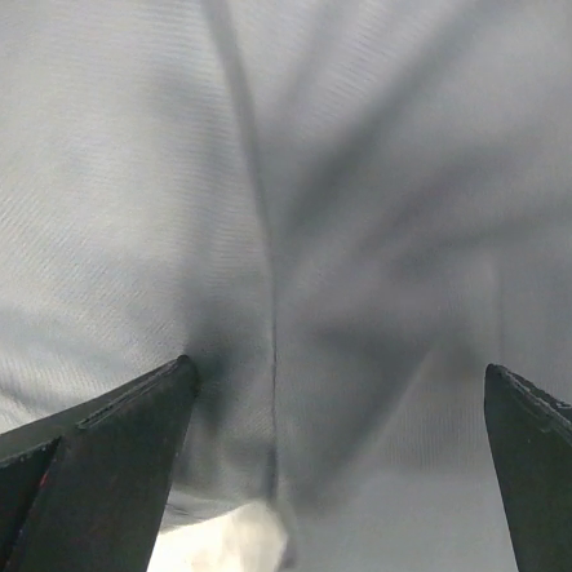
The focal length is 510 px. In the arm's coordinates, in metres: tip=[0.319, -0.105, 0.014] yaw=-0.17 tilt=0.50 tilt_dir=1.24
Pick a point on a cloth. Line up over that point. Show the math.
Cloth: pixel (462, 194)
Where the gripper would land: (336, 364)
Error right in the image: about 0.035 m
Error up in the image: about 0.052 m
Image right, in the arm's axes = (cos(yaw), sin(yaw)) = (cos(-0.17), sin(-0.17)) = (0.986, -0.169)
Image up, in the arm's axes = (-sin(yaw), cos(yaw)) = (0.169, 0.986)
Move = error right * image right + error up * image up = 0.035 * (0.986, -0.169) + 0.052 * (0.169, 0.986) = (0.043, 0.045) m
New position = tip + move = (0.319, -0.105) + (0.043, 0.045) = (0.362, -0.060) m
Distance to move = sqrt(0.043^2 + 0.045^2) = 0.062 m
Lined up before the move (within 0.02 m)? 0.062 >= 0.02, so no
